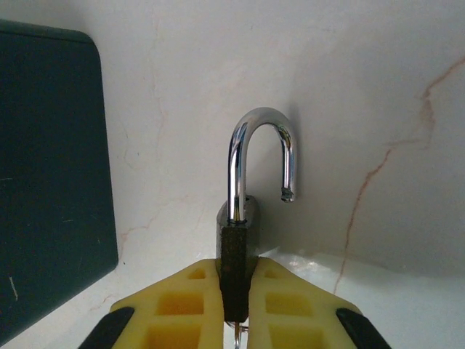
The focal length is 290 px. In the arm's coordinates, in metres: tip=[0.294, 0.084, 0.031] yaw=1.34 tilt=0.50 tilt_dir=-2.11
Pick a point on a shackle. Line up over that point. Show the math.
Shackle: pixel (263, 121)
Where the gripper would land: (257, 249)
Gap right in the picture ≈ 0.006 m
Gap up in the picture ≈ 0.051 m
Picture right, in the arm's axes = (cos(yaw), sin(yaw)) = (cos(1.34), sin(1.34)) = (0.229, 0.973)
Picture up, in the arm's axes = (-sin(yaw), cos(yaw)) = (-0.973, 0.229)
Move = gap right · picture right + gap up · picture up = 0.006 · (0.229, 0.973) + 0.051 · (-0.973, 0.229) = (-0.048, 0.018) m
Goal = tip + move = (0.294, 0.084) + (-0.048, 0.018) = (0.246, 0.102) m
Distance to move = √((-0.048)² + 0.018²) = 0.051 m
Lined up already (within 0.02 m)? 0.051 ≥ 0.02, so no
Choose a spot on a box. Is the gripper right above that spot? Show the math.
Box: pixel (51, 182)
Where the gripper would land: (257, 249)
Gap right in the picture ≈ -0.075 m
Gap up in the picture ≈ 0.023 m
Picture right, in the arm's axes = (cos(yaw), sin(yaw)) = (cos(1.34), sin(1.34)) = (0.229, 0.973)
Picture up, in the arm's axes = (-sin(yaw), cos(yaw)) = (-0.973, 0.229)
Move = gap right · picture right + gap up · picture up = -0.075 · (0.229, 0.973) + 0.023 · (-0.973, 0.229) = (-0.040, -0.068) m
Goal = tip + move = (0.294, 0.084) + (-0.040, -0.068) = (0.254, 0.016) m
Distance to move = √((-0.040)² + (-0.068)²) = 0.079 m
Lined up (within 0.02 m)? 0.079 ≥ 0.02, so no
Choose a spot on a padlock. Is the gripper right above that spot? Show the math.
Padlock: pixel (236, 235)
Where the gripper would land: (257, 249)
Gap right in the picture ≈ 0.005 m (measured in the arm's xy plane; from this camera angle, the point appears left of the landing spot)
Gap up in the picture ≈ 0.022 m
Picture right, in the arm's axes = (cos(yaw), sin(yaw)) = (cos(1.34), sin(1.34)) = (0.229, 0.973)
Picture up, in the arm's axes = (-sin(yaw), cos(yaw)) = (-0.973, 0.229)
Move = gap right · picture right + gap up · picture up = 0.005 · (0.229, 0.973) + 0.022 · (-0.973, 0.229) = (-0.020, 0.010) m
Goal = tip + move = (0.294, 0.084) + (-0.020, 0.010) = (0.274, 0.094) m
Distance to move = √((-0.020)² + 0.010²) = 0.022 m
Lined up (within 0.02 m)? 0.022 ≥ 0.02, so no
